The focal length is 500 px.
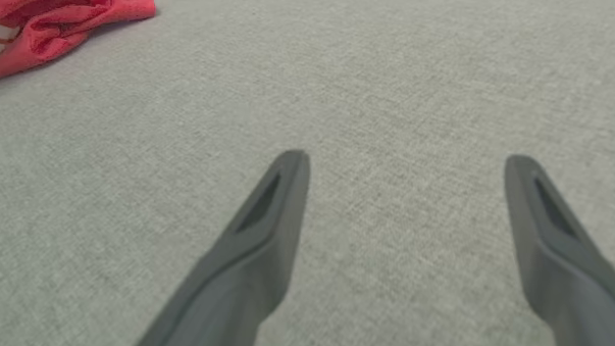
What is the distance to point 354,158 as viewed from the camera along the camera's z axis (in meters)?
0.174

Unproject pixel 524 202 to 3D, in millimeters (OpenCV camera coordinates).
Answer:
(40, 6, 87)

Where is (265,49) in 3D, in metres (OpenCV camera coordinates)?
(-0.022, -0.068, 0.278)

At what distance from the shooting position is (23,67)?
35.7cm

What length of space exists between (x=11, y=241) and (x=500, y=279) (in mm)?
174

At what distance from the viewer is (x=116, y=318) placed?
0.506ft

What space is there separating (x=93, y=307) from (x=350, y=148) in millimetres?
92

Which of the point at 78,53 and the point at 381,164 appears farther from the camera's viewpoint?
the point at 78,53

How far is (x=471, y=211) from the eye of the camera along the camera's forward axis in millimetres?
138

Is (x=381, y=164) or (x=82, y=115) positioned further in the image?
(x=82, y=115)

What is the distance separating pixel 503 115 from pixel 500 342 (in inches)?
3.50

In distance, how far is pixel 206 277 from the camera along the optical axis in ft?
0.265

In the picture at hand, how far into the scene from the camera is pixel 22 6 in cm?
34.8

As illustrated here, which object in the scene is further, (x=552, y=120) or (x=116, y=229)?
(x=116, y=229)

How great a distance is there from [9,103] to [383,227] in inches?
10.58

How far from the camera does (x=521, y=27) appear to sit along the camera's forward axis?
0.224 meters

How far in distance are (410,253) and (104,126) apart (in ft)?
0.584

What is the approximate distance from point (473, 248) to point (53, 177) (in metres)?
0.181

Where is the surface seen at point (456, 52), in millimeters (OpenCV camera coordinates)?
(67, -55, 215)

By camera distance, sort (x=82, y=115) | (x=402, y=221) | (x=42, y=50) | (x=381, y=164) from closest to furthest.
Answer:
1. (x=402, y=221)
2. (x=381, y=164)
3. (x=82, y=115)
4. (x=42, y=50)

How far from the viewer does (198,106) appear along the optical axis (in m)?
0.243

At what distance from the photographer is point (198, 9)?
1.257ft

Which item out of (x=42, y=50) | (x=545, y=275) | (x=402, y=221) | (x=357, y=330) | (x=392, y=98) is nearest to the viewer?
(x=545, y=275)
